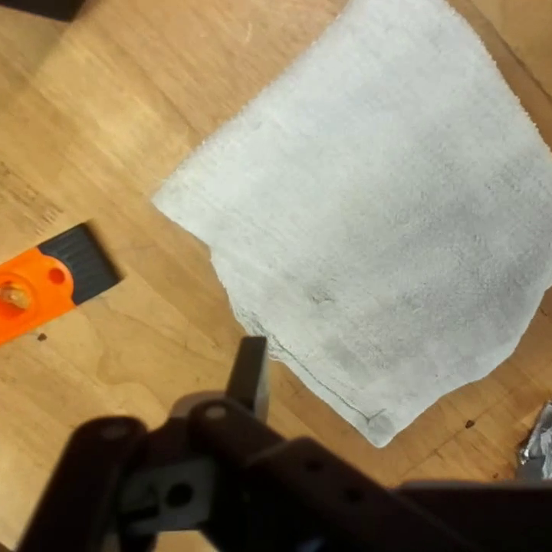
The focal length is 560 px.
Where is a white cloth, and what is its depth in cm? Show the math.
Position in the image: (375, 200)
Edge pixels: (269, 86), (516, 343)
Apparent size = sqrt((516 - 269)^2 + (343 - 86)^2) = 356 px
True size: about 18.2 cm
Depth = focal length * true size / apparent size = 560 * 18.2 / 356 = 28.6 cm
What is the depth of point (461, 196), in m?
0.294
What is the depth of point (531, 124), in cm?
27.8
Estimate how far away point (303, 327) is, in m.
0.322
